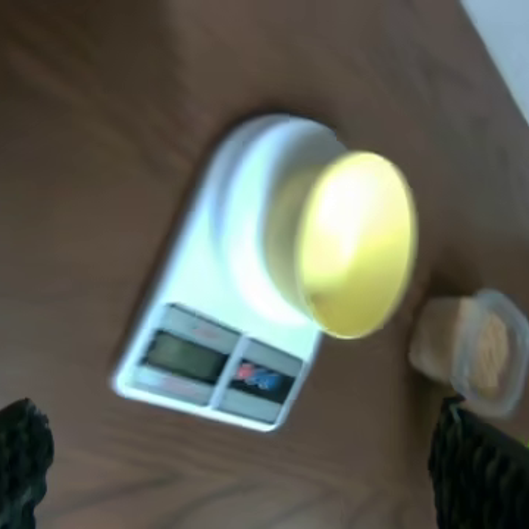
In this wrist-cam shot, is the scale located at (221, 347) on the left or the right side of the fingers? Answer: My answer: left.
How far past the fingertips, in the pointing direction, is the scale located at (221, 347)? Round it. Answer: Still 19 cm.
